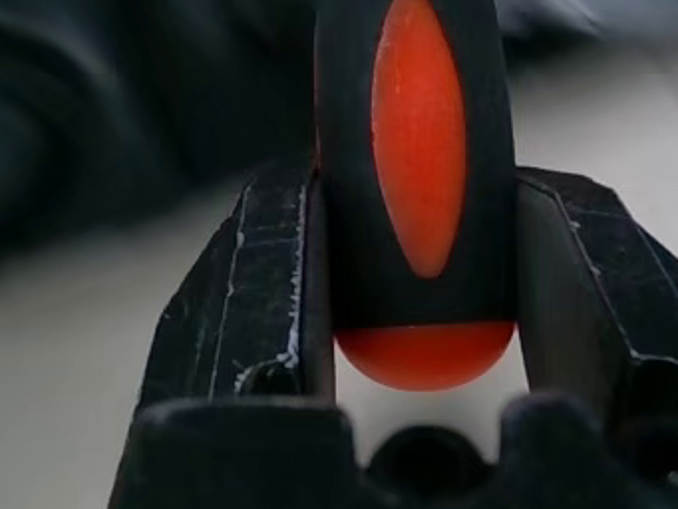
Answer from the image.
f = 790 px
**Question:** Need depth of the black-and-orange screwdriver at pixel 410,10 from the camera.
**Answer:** about 9.9 centimeters

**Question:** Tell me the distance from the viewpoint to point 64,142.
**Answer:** about 16.9 centimeters

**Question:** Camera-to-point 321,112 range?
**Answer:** about 10.4 centimeters

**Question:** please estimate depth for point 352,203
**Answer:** about 9.8 centimeters

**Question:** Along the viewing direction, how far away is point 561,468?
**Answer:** about 5.7 centimeters

